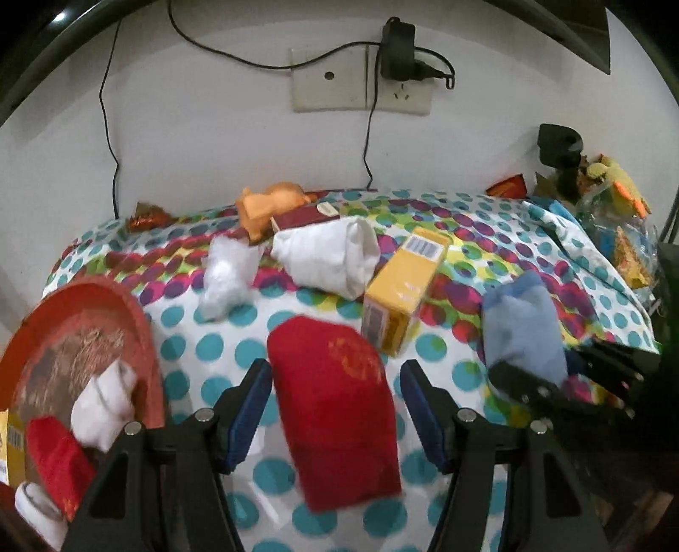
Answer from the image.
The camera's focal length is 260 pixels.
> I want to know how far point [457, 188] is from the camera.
About 13.7 in.
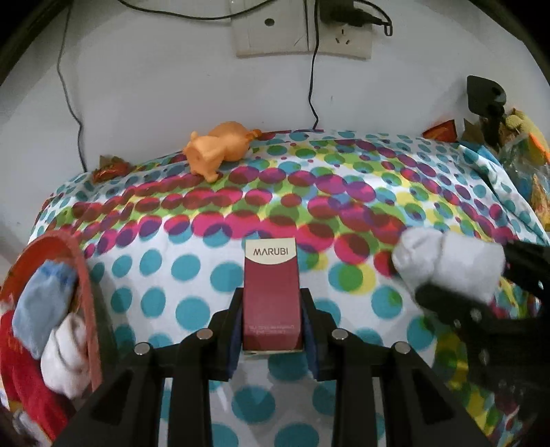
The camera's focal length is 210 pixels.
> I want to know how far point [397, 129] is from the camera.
About 10.4 in.
